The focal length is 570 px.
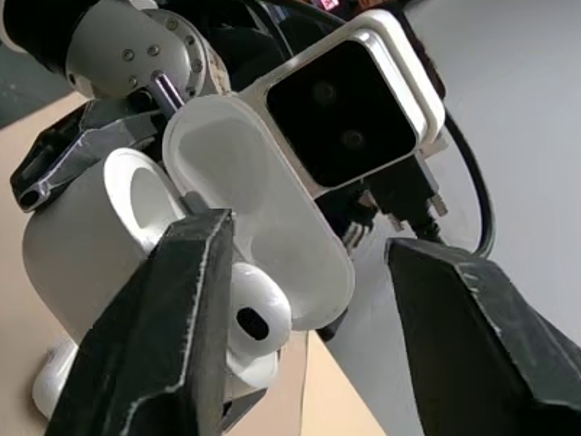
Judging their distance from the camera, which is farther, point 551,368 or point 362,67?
point 362,67

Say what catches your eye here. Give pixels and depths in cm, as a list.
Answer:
- earbud (254,316): 12.3 cm

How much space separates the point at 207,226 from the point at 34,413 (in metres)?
0.255

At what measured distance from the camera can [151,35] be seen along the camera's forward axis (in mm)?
256

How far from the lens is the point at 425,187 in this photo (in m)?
0.188

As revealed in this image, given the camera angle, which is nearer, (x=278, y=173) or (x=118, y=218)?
(x=118, y=218)

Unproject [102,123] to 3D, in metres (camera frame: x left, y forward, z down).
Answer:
(0.048, 0.145, -0.024)

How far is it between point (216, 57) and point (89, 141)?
0.515 feet

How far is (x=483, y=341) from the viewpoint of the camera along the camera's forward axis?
0.069 metres

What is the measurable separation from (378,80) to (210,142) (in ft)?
0.172

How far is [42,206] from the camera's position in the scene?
11.8 cm

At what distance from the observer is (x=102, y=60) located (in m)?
0.260

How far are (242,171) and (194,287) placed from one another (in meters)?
0.088

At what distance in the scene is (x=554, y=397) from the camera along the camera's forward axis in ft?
0.204

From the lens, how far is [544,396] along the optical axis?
6.2 centimetres

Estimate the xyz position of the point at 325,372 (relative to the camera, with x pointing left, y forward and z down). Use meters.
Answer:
(-0.042, 0.704, 0.190)

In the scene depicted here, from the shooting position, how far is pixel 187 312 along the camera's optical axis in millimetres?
66

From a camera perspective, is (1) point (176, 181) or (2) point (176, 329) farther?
(1) point (176, 181)
